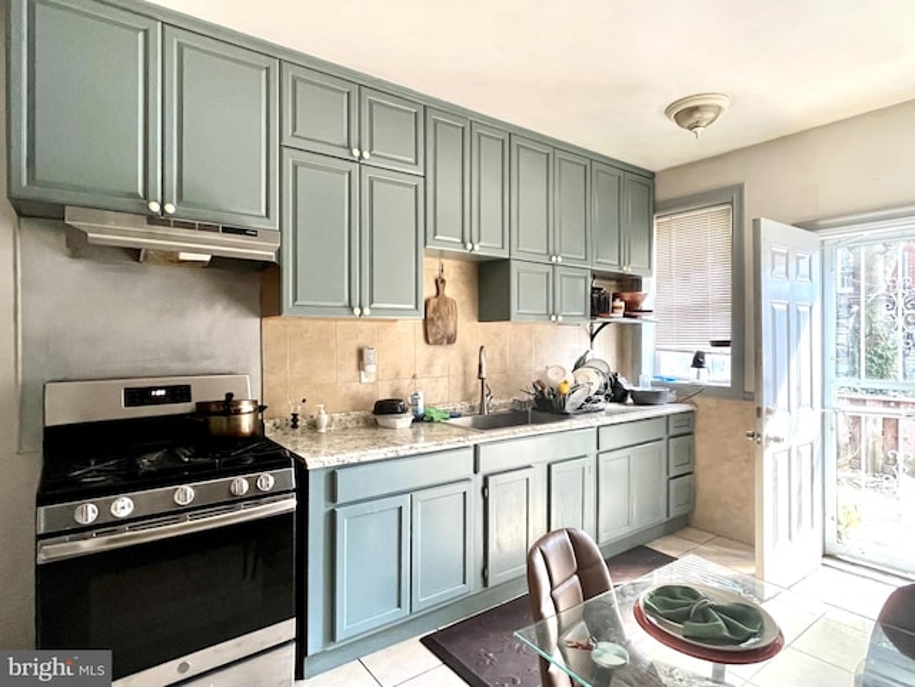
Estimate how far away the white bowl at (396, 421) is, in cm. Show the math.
Endpoints: (375, 421), (413, 418)
Physical size ~ 19.7 cm
Apparent size = sqrt((413 - 375)**2 + (421 - 418)**2) = 38 px
Focal length ~ 510 px
Distance = focal length * physical size / apparent size = 510 * 19.7 / 38 = 264.4 cm
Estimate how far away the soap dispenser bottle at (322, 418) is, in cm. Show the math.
Endpoints: (321, 404), (321, 433)
Physical size ~ 14.3 cm
Apparent size = 433 - 404 = 29 px
Distance = focal length * physical size / apparent size = 510 * 14.3 / 29 = 251.5 cm
